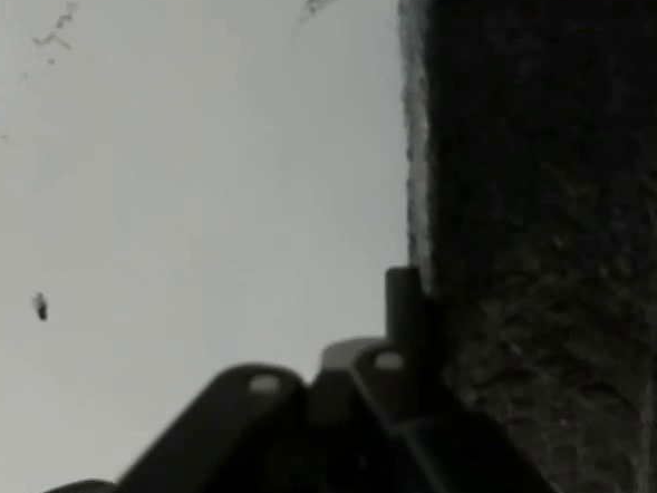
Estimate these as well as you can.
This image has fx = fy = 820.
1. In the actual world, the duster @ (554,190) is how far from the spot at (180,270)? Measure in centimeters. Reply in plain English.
Measured point to point, the duster @ (554,190) and the spot at (180,270) are 9.4 centimeters apart.
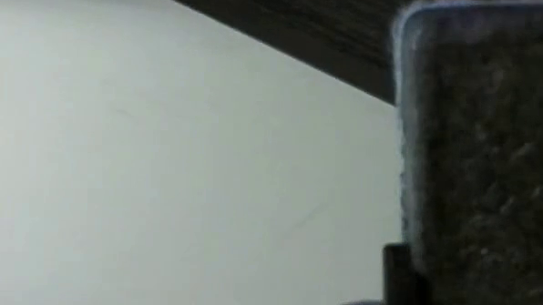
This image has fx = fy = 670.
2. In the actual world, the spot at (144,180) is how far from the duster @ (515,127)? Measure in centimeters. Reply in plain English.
Measured point to point, the spot at (144,180) and the duster @ (515,127) are 63.7 centimeters apart.
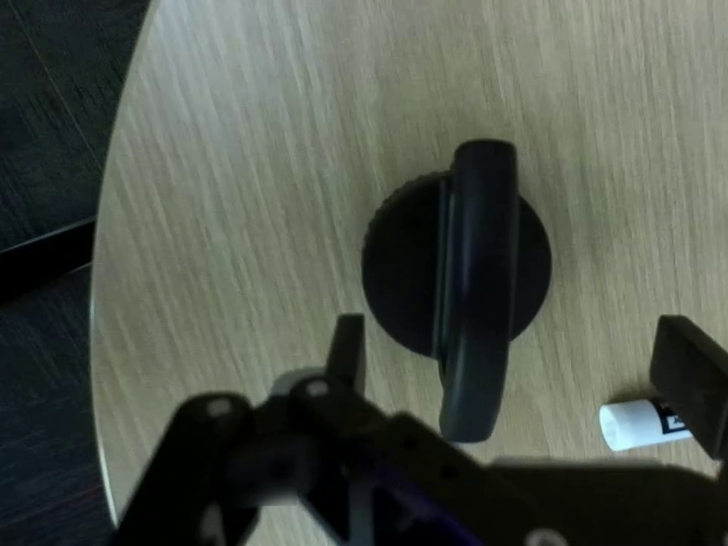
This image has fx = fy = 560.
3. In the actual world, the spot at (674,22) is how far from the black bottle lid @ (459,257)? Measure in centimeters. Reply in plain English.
Measured point to point, the spot at (674,22) and the black bottle lid @ (459,257) are 12.5 centimeters apart.
